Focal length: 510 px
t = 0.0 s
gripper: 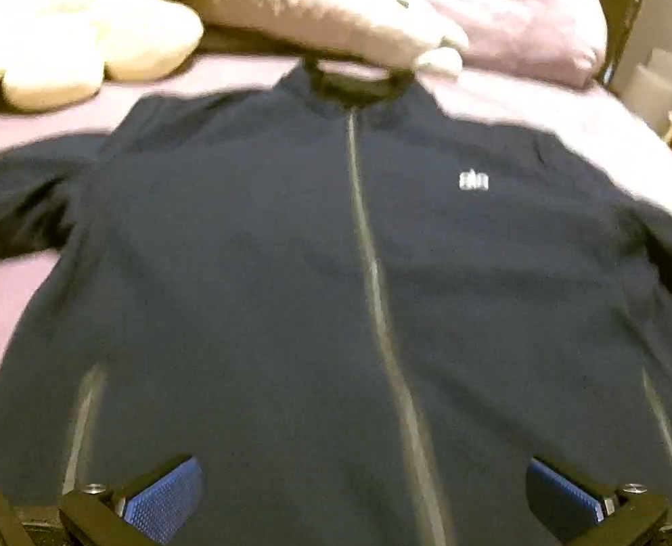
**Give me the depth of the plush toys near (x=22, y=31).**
~571mm.

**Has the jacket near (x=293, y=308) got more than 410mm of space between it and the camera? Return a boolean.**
False

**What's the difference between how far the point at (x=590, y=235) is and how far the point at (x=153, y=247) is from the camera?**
~71mm.

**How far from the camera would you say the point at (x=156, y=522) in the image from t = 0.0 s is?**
~97mm.

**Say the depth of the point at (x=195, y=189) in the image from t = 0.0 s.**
~405mm.

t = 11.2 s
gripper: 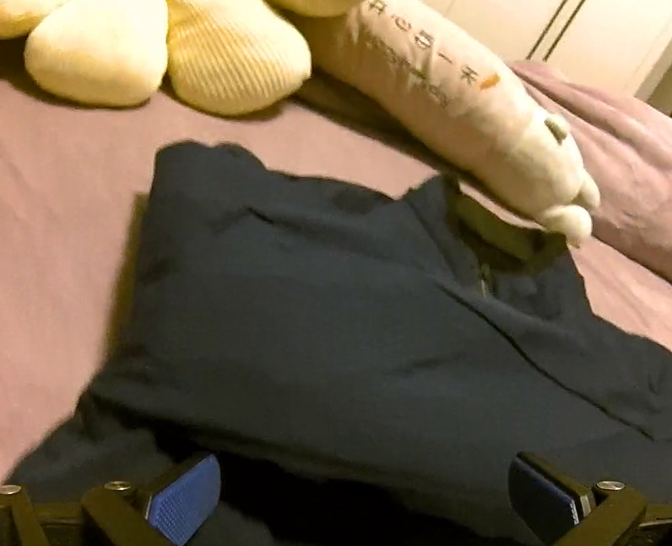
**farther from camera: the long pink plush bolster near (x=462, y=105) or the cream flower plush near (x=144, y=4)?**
The long pink plush bolster.

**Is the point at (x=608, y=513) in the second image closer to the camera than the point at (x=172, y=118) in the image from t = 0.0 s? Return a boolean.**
True

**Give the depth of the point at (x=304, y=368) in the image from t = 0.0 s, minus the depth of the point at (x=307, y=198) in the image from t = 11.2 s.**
-66mm.

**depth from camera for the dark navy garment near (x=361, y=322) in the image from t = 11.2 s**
~211mm.

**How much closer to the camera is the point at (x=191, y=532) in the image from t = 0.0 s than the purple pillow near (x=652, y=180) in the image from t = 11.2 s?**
501mm.

